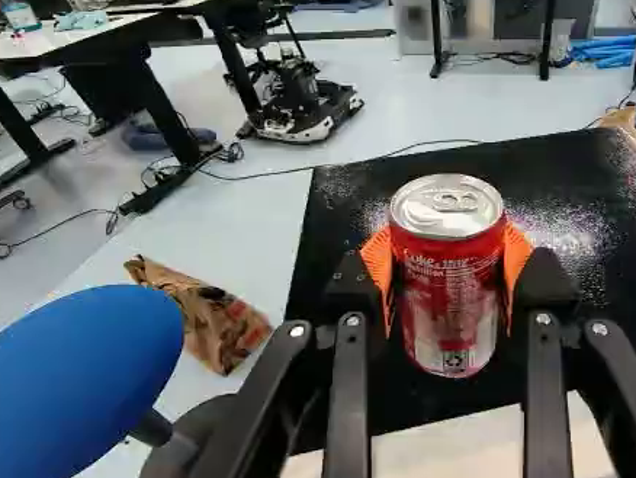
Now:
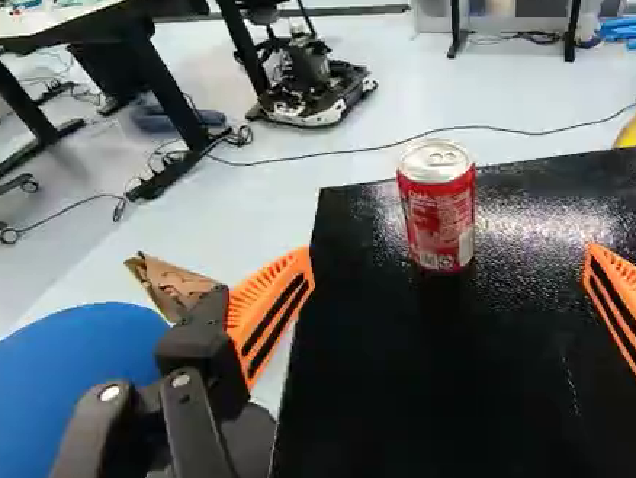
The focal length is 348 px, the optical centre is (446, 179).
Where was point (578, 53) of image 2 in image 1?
[552, 71]
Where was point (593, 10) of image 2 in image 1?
[564, 33]
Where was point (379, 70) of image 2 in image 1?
[366, 89]
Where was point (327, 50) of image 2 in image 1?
[315, 70]
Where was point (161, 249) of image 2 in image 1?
[154, 259]
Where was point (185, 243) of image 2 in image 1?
[177, 253]
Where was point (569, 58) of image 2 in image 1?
[544, 77]
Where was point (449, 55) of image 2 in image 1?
[432, 75]
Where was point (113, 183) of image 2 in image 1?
[105, 199]
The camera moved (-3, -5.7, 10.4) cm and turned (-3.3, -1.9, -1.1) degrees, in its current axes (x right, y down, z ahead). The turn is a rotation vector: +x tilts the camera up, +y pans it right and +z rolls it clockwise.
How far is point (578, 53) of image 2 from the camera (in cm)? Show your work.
Match in image 1: (552, 71)
Lens distortion: small
Corrected for the turn = (552, 71) rotated by (3.3, 1.9, 1.1) degrees = (569, 50)
Parallax in x = 569 - 578 = -9 px, too small to triangulate
Depth: about 264.6 cm
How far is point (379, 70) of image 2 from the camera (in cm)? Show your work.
Match in image 1: (366, 89)
Lens distortion: small
Corrected for the turn = (366, 89) rotated by (3.3, 1.9, 1.1) degrees = (379, 67)
Parallax in y = 67 - 70 = -3 px, too small to triangulate
Depth: about 256.6 cm
